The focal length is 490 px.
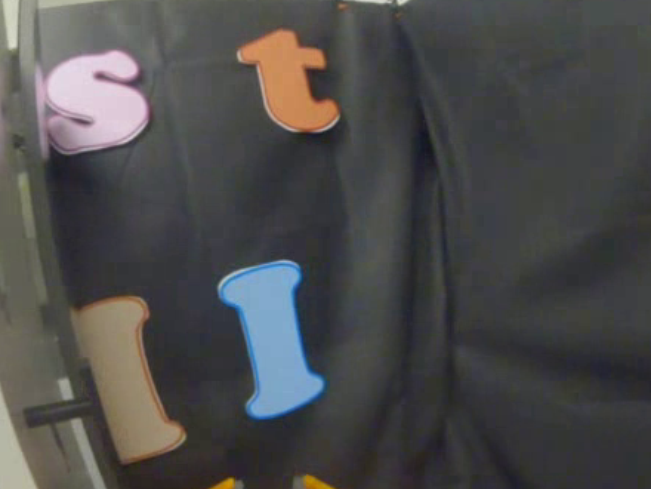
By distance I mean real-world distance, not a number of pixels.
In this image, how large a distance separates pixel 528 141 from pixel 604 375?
465mm

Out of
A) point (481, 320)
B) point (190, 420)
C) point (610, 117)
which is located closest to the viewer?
point (610, 117)

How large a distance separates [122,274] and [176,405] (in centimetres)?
27.0

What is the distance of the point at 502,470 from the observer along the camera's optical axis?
869mm

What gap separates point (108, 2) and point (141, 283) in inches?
26.60

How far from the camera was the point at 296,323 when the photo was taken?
2.743 feet

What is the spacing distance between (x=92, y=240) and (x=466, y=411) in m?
0.82

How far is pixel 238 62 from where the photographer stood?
88.4 centimetres

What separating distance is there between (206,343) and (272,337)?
0.12m

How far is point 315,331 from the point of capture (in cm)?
85.2

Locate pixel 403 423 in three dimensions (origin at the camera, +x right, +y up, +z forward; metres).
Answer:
(0.168, -0.408, 0.898)

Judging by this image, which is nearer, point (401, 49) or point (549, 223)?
point (549, 223)

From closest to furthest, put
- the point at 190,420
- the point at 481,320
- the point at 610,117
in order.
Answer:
the point at 610,117
the point at 190,420
the point at 481,320

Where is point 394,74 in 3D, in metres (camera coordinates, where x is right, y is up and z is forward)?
(0.163, 0.433, 1.002)

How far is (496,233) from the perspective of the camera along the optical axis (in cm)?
84.9

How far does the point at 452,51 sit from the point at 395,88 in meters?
0.16

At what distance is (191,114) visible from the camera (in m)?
0.83

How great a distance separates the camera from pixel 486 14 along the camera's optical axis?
2.700 ft

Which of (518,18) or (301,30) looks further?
(301,30)

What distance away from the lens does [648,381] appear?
58.2cm

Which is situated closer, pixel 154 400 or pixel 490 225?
pixel 154 400

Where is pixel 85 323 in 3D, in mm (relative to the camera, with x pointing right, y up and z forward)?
(-387, -141, 684)

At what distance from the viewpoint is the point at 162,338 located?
740 millimetres
